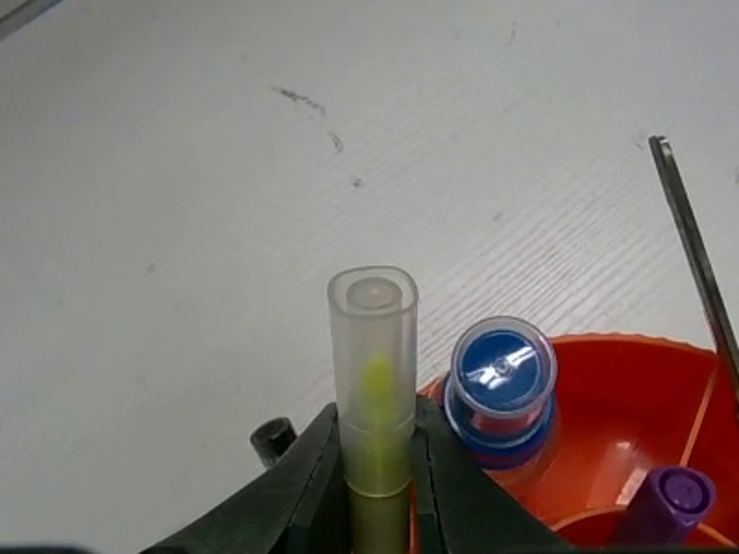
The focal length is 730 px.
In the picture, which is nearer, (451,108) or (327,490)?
(327,490)

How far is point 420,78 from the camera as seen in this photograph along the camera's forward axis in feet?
1.057

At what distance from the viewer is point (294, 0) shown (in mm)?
345

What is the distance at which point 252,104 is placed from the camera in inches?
12.94

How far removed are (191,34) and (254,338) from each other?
151 mm

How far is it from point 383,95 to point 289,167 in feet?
0.170

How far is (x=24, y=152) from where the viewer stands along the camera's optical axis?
1.101ft

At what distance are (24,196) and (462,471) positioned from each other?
0.286m

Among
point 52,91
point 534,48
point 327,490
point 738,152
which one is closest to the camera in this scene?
point 327,490

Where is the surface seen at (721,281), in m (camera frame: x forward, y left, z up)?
(0.274, -0.136, -0.002)

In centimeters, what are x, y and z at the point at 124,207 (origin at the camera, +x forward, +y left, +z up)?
(31.9, 10.4, 2.9)

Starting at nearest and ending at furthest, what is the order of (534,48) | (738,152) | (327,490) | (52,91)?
1. (327,490)
2. (738,152)
3. (534,48)
4. (52,91)

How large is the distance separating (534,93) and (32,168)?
0.728 ft

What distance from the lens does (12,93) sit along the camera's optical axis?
0.348 metres

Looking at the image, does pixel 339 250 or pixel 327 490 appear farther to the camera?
pixel 339 250

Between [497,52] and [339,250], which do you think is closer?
[339,250]

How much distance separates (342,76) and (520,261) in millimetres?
115

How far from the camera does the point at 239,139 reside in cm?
32.3

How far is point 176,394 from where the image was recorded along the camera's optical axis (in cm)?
28.7

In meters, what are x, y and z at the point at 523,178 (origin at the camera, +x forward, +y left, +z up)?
(0.300, -0.063, 0.040)

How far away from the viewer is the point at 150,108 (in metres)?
0.335

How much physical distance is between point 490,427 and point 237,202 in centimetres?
20.5

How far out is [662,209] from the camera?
0.942 feet
